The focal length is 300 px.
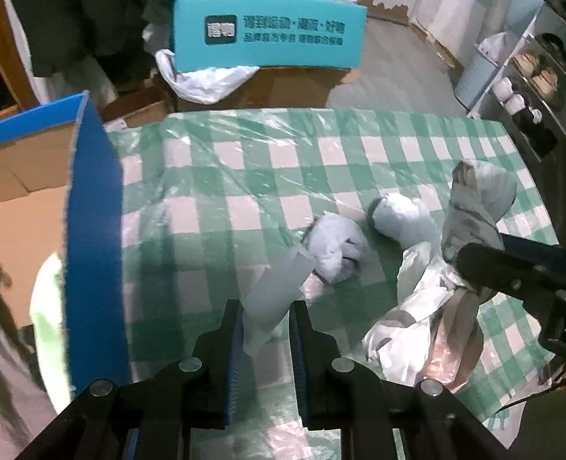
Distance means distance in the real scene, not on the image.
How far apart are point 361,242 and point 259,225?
95 mm

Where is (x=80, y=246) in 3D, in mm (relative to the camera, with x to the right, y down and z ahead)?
(-121, 10, 147)

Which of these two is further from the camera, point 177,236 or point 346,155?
point 346,155

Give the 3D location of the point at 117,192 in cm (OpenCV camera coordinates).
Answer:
(-15.6, -3.6, 24.6)

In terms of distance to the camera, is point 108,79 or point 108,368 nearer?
point 108,368

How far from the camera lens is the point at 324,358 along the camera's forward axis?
0.084 m

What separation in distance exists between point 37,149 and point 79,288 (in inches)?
6.69

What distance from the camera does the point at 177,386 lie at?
6.7cm

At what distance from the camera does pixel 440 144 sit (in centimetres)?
37.5

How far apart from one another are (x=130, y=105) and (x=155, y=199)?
0.513 meters

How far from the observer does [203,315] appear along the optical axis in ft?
0.733

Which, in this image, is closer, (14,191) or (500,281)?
(500,281)

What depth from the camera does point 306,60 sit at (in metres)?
0.475

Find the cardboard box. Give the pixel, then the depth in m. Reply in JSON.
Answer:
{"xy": [92, 216], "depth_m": 0.175}

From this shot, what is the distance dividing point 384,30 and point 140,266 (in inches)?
69.39

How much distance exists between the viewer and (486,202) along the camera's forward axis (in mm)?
142

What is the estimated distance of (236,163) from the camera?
11.63 inches

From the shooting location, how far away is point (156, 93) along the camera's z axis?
62.1cm

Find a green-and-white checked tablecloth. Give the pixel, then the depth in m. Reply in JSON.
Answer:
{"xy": [313, 158], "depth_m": 0.323}
